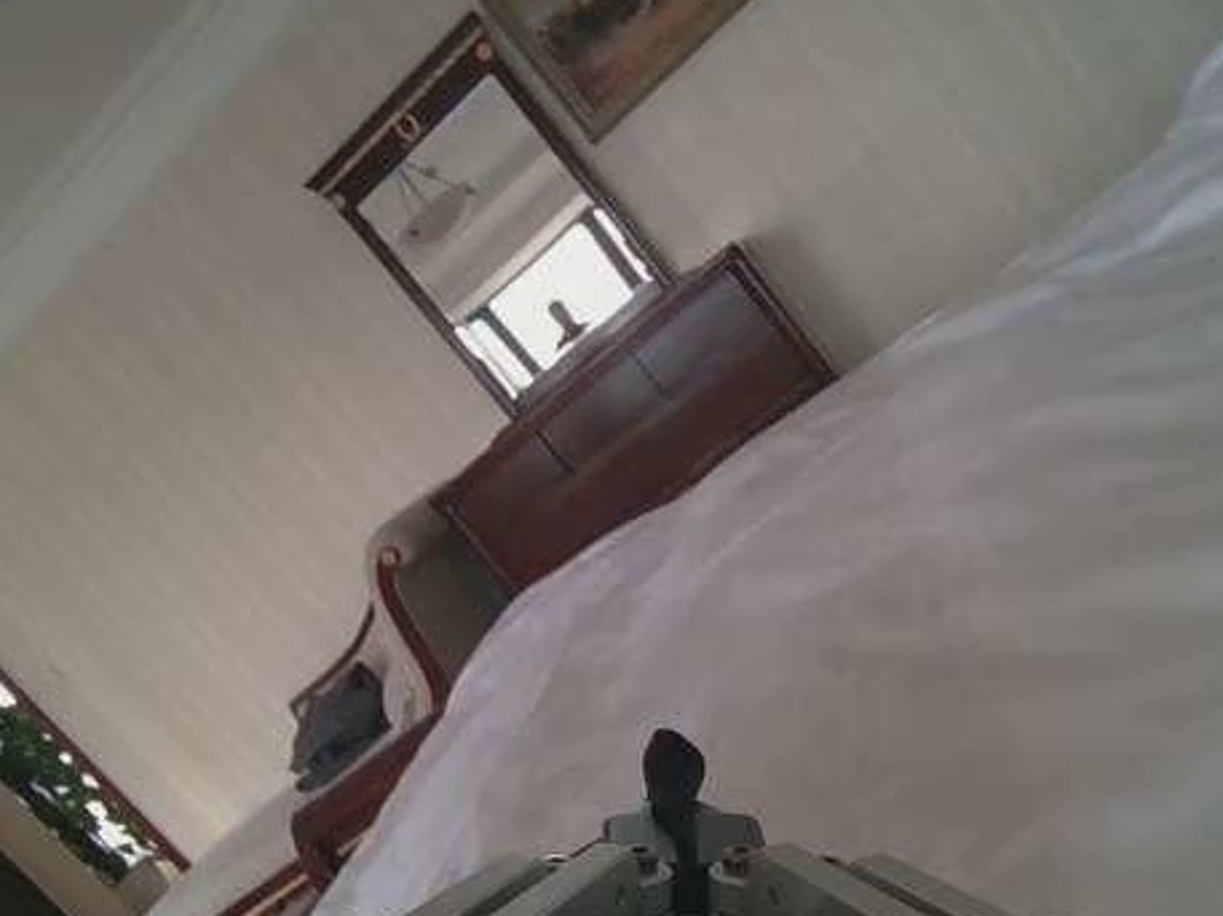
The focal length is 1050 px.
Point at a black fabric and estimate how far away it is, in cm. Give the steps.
Position in the image: (343, 724)
Opposite edges: (292, 762), (382, 690)
Size in the image = sqrt((382 - 292)**2 + (762 - 690)**2) = 115 px
Physical size ~ 39.2 cm
Depth = focal length * physical size / size in the image = 1050 * 39.2 / 115 = 357.9 cm
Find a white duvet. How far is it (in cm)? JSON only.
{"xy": [1093, 617], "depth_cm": 42.8}
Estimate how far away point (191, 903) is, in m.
3.457
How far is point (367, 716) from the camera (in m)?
3.359
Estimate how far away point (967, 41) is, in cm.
294.5
